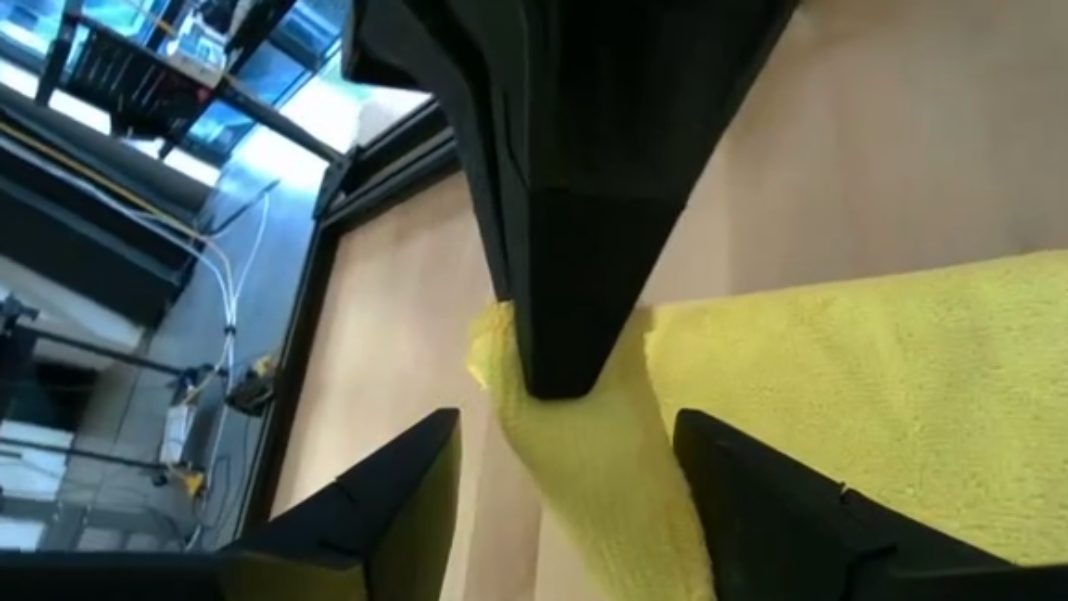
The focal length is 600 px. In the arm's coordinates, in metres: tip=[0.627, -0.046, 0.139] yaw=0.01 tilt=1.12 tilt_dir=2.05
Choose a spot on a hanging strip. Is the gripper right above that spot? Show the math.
Hanging strip: at (612, 501)
Spot straight below the gripper: (570, 444)
Error right in the image ≈ 0.005 m
Error up in the image ≈ -0.011 m
Image right, in the arm's axes = (cos(yaw), sin(yaw)) = (cos(0.01), sin(0.01)) = (1.000, 0.010)
Image up, in the arm's axes = (-sin(yaw), cos(yaw)) = (-0.010, 1.000)
Move = error right × image right + error up × image up = 0.005 × (1.000, 0.010) + (-0.011) × (-0.010, 1.000) = (0.005, -0.011) m
New position = tip + move = (0.627, -0.046) + (0.005, -0.011) = (0.632, -0.057) m
Distance to move = √(0.005² + (-0.011)²) = 0.012 m
Lined up (within 0.02 m)? 0.012 < 0.02, so yes
